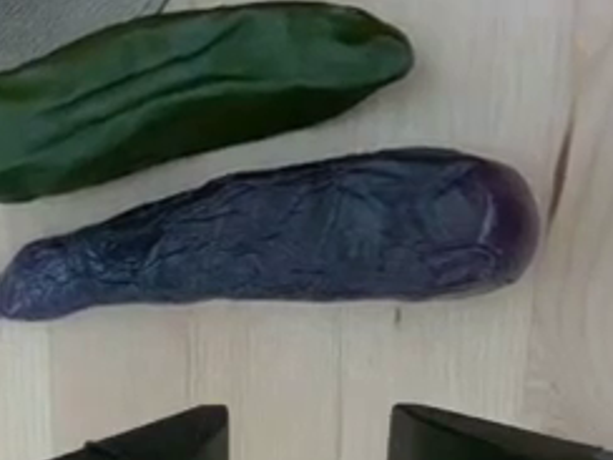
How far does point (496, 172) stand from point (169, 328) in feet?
0.336

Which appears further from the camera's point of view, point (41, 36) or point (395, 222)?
point (41, 36)

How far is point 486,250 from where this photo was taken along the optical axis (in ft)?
0.576

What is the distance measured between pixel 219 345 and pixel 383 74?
8.8 centimetres

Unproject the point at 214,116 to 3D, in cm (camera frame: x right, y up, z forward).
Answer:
(-2.2, 2.6, 19.5)

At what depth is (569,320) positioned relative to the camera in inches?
8.35

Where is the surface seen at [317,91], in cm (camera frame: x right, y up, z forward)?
(0.2, 3.1, 19.2)

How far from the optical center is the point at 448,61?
0.708ft

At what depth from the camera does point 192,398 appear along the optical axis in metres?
0.231

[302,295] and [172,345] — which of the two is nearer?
[302,295]

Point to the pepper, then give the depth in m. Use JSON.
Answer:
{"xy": [174, 94], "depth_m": 0.191}

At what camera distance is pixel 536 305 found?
213mm

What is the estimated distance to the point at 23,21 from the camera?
235mm

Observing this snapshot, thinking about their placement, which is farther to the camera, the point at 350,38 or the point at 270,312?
the point at 270,312

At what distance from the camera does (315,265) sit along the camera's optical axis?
0.182 meters

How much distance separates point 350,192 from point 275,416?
3.06 inches

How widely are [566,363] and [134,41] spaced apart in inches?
5.27

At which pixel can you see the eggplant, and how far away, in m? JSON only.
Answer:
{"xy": [265, 232], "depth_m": 0.185}

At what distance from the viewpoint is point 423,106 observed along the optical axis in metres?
0.217
